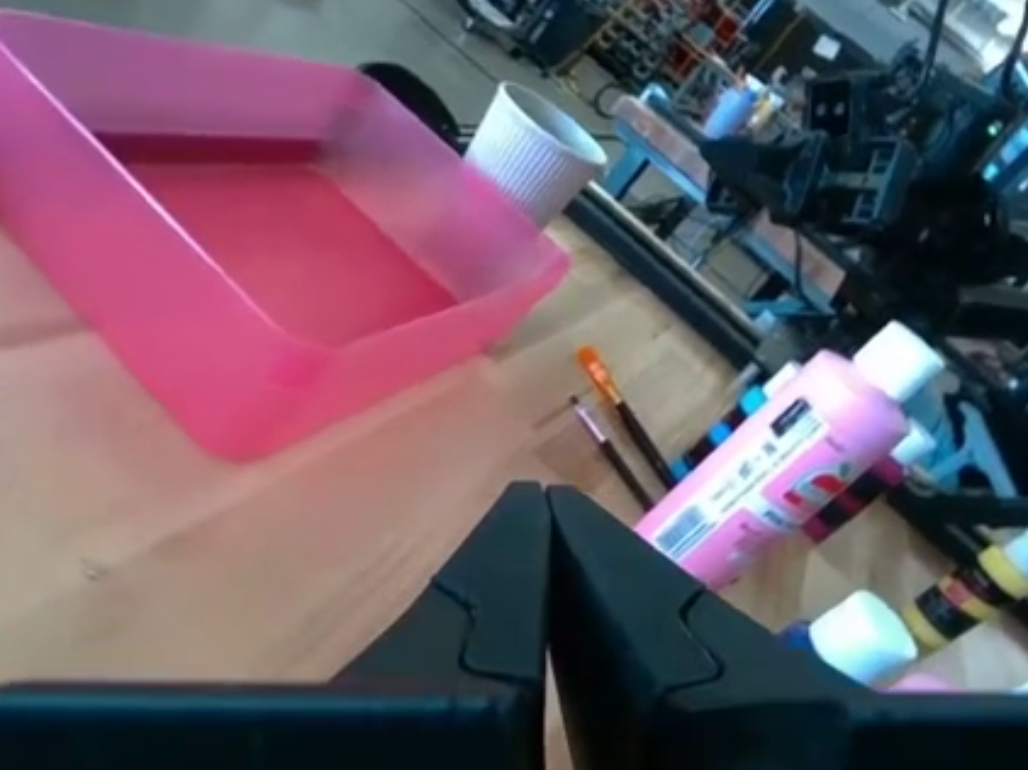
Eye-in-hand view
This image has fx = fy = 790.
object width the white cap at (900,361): 2.8 cm.
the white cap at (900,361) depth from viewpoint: 32.1 cm.
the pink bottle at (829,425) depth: 32.5 cm.
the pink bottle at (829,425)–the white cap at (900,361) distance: 3.8 cm.
